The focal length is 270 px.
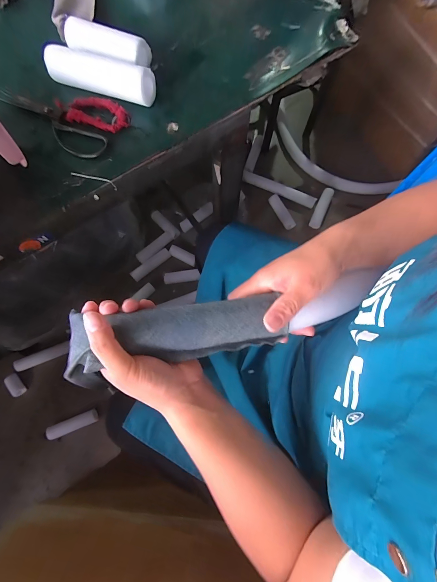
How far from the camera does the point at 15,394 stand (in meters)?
0.899

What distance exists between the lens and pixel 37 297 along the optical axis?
3.022 ft

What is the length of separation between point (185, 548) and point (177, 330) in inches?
14.10

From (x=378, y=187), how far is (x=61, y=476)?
159.1 centimetres

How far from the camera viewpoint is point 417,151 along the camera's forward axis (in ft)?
3.615

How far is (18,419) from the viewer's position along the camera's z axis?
880mm

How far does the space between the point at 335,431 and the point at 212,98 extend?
1.596 ft

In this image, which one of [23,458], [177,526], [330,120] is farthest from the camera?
[330,120]

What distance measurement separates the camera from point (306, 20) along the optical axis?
48.6 centimetres

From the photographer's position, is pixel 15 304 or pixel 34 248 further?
pixel 15 304

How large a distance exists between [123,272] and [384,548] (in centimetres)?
102.4

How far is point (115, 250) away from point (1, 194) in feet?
1.899

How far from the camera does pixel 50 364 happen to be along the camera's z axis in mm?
984

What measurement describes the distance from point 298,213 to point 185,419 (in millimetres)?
1100

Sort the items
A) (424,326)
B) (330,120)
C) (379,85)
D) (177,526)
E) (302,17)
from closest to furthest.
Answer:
(424,326)
(177,526)
(302,17)
(379,85)
(330,120)

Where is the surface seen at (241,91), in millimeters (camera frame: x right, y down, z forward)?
(35, -312, 441)

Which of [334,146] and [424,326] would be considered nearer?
[424,326]

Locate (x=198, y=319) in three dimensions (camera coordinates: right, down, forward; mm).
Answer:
(-19, 27, 243)

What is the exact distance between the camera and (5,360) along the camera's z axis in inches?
36.76

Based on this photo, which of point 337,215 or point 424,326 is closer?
point 424,326

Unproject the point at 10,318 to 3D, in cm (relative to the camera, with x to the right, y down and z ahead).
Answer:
(-73.4, 9.9, 91.6)

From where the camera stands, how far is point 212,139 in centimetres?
45.6

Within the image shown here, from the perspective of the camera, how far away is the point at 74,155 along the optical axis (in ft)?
1.298
